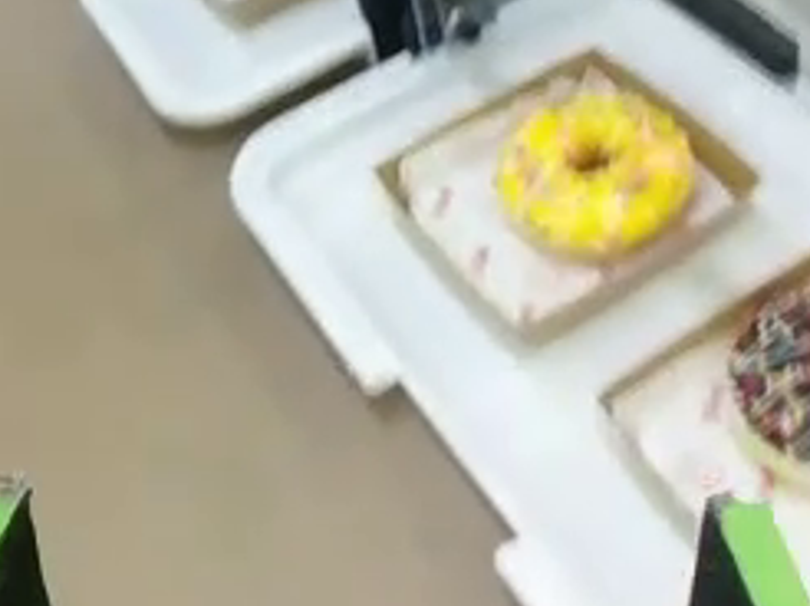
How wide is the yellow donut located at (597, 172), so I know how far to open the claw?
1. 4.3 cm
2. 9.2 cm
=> 2. 9.2 cm
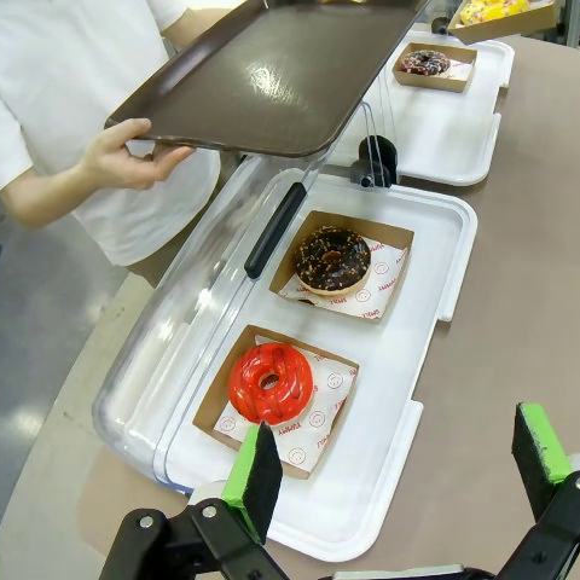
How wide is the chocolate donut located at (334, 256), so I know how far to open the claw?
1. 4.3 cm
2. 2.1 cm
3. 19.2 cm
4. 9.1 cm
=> 4. 9.1 cm
